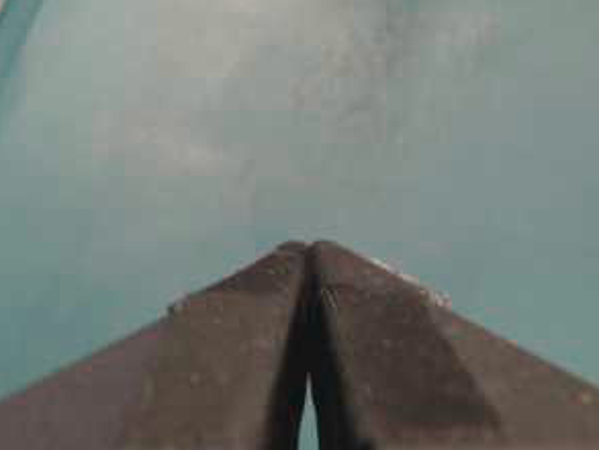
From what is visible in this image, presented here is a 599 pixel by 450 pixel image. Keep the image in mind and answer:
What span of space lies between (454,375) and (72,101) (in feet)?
0.728

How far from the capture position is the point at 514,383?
9.7 cm

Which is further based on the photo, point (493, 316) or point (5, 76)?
point (5, 76)

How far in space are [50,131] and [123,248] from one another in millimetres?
36

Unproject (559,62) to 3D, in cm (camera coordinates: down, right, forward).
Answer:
(-4.1, 6.5, 32.6)

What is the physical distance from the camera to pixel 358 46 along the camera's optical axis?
12.73 inches

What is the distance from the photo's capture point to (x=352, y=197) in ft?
0.984

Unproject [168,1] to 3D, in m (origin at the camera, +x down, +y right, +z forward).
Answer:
(-0.056, -0.033, 0.326)

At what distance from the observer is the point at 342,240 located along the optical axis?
0.293 meters

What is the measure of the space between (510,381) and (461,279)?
195 millimetres

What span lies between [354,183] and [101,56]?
7.0cm

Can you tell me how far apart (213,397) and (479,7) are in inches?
9.92

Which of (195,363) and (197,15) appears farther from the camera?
(197,15)

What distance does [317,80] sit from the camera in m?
0.317

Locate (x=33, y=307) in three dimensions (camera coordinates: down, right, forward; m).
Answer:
(0.018, -0.057, 0.278)

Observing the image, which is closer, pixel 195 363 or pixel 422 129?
pixel 195 363

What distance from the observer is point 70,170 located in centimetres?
29.7

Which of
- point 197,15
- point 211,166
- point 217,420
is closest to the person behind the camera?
point 217,420

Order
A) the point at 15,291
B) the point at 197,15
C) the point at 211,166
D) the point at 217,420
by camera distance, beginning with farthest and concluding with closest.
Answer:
the point at 197,15, the point at 211,166, the point at 15,291, the point at 217,420

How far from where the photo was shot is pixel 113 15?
0.322 meters

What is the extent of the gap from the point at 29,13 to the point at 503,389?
247mm

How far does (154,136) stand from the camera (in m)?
0.304

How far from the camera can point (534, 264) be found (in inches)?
11.61
